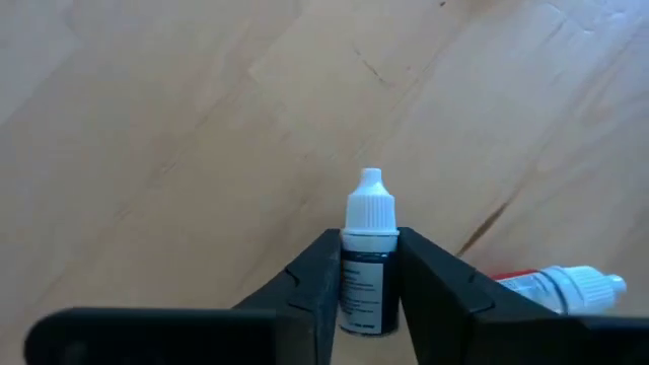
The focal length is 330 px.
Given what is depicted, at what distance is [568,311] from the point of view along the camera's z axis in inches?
3.85

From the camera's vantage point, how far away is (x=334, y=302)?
84mm

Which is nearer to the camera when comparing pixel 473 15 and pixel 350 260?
pixel 350 260

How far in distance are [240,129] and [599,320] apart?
10.2 cm

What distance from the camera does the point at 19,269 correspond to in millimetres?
101

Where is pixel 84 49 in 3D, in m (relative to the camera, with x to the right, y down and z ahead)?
(-0.081, -0.046, 0.109)

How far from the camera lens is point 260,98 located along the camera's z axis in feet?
0.37

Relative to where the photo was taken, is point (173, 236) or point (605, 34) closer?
point (173, 236)

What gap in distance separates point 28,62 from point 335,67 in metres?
0.10

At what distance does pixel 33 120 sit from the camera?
10.5 cm

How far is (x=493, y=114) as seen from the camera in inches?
4.79

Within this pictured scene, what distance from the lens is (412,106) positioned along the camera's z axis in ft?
0.39

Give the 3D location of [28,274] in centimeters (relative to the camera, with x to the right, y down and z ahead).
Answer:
(-9.2, 2.7, 10.1)

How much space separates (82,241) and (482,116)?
14.3 cm

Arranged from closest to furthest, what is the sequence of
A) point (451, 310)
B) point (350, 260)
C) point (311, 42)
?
point (451, 310) → point (350, 260) → point (311, 42)

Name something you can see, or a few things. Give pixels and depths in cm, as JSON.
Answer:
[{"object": "small dark food coloring bottle", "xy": [367, 266], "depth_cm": 9.4}, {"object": "red bottle", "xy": [553, 286], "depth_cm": 10.0}, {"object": "white cap", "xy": [370, 208], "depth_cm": 9.9}]

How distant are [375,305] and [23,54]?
138 mm

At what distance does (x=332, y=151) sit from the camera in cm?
11.4
